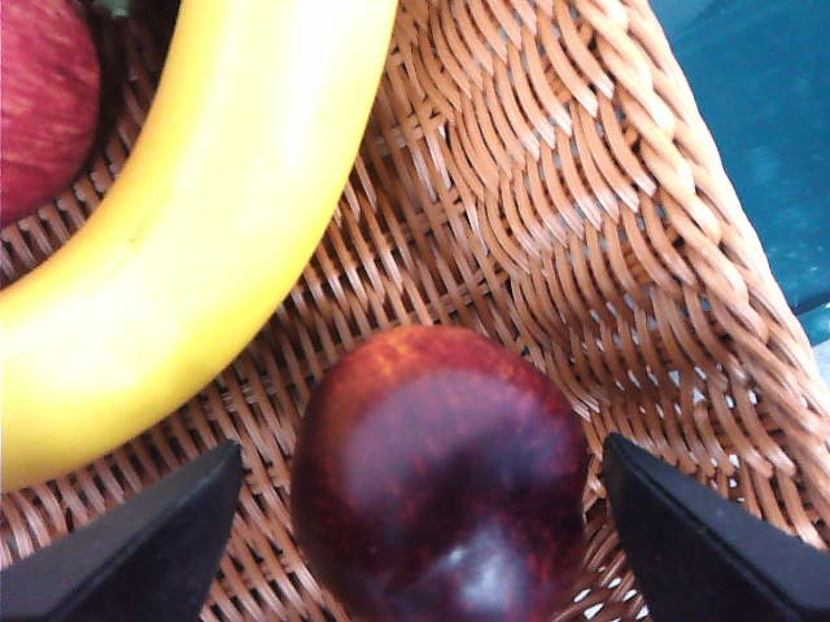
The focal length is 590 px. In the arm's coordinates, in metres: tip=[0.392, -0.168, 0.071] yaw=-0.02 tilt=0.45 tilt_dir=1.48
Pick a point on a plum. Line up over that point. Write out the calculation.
Plum: pixel (442, 473)
Where the gripper would land: (429, 453)
Error right in the image ≈ 0.002 m
Error up in the image ≈ 0.000 m
Image right, in the arm's axes = (cos(yaw), sin(yaw)) = (cos(-0.02), sin(-0.02)) = (1.000, -0.020)
Image up, in the arm's axes = (-sin(yaw), cos(yaw)) = (0.020, 1.000)
Move = error right × image right + error up × image up = 0.002 × (1.000, -0.020) + 0.000 × (0.020, 1.000) = (0.002, 0.000) m
New position = tip + move = (0.392, -0.168) + (0.002, 0.000) = (0.394, -0.168) m
Length of the move = √(0.002² + 0.000²) = 0.002 m
Lined up already (within 0.02 m)? 0.002 < 0.02, so yes
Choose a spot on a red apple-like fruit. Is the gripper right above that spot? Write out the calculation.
Red apple-like fruit: pixel (40, 105)
Where the gripper would land: (429, 453)
Error right in the image ≈ -0.072 m
Error up in the image ≈ 0.068 m
Image right, in the arm's axes = (cos(yaw), sin(yaw)) = (cos(-0.02), sin(-0.02)) = (1.000, -0.020)
Image up, in the arm's axes = (-sin(yaw), cos(yaw)) = (0.020, 1.000)
Move = error right × image right + error up × image up = -0.072 × (1.000, -0.020) + 0.068 × (0.020, 1.000) = (-0.071, 0.069) m
New position = tip + move = (0.392, -0.168) + (-0.071, 0.069) = (0.321, -0.099) m
Length of the move = √((-0.071)² + 0.069²) = 0.099 m
Lined up (within 0.02 m)? 0.099 ≥ 0.02, so no
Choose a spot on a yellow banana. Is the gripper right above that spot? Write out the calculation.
Yellow banana: pixel (193, 219)
Where the gripper would land: (429, 453)
Error right in the image ≈ -0.044 m
Error up in the image ≈ 0.046 m
Image right, in the arm's axes = (cos(yaw), sin(yaw)) = (cos(-0.02), sin(-0.02)) = (1.000, -0.020)
Image up, in the arm's axes = (-sin(yaw), cos(yaw)) = (0.020, 1.000)
Move = error right × image right + error up × image up = -0.044 × (1.000, -0.020) + 0.046 × (0.020, 1.000) = (-0.043, 0.047) m
New position = tip + move = (0.392, -0.168) + (-0.043, 0.047) = (0.349, -0.121) m
Length of the move = √((-0.043)² + 0.047²) = 0.064 m
Lined up (within 0.02 m)? 0.064 ≥ 0.02, so no
